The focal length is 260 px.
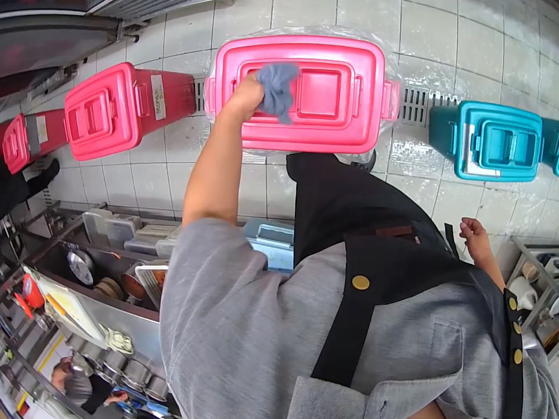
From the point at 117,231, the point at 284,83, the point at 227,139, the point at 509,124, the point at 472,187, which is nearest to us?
the point at 227,139

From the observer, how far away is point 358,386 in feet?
0.470

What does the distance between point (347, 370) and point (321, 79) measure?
0.647 metres

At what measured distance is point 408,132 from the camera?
109.2 centimetres

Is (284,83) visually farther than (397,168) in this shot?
No

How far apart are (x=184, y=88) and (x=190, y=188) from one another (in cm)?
102.5

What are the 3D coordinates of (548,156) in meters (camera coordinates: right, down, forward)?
(1.120, -0.246, 0.624)

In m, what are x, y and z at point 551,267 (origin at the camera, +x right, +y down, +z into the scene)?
(1.570, 0.330, 0.841)

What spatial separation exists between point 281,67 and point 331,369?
1.604ft

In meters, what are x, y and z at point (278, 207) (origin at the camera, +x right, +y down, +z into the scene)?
(-0.003, -0.009, 1.360)

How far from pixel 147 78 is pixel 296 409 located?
100.3 centimetres

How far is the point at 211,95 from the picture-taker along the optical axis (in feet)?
2.187

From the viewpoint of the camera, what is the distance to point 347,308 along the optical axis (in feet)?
0.629

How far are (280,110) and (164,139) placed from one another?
1.051 meters

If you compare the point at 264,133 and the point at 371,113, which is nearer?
the point at 371,113

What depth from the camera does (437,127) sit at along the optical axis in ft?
3.185

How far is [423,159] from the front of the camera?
3.708 ft

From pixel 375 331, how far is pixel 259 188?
1.212 meters

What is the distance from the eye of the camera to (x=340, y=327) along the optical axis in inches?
7.03

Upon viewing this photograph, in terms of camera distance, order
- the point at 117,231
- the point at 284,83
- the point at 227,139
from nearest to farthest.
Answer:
the point at 227,139 → the point at 284,83 → the point at 117,231

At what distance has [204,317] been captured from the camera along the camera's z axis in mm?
178

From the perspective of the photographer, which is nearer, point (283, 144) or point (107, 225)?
point (283, 144)

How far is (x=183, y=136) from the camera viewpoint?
1.298 m
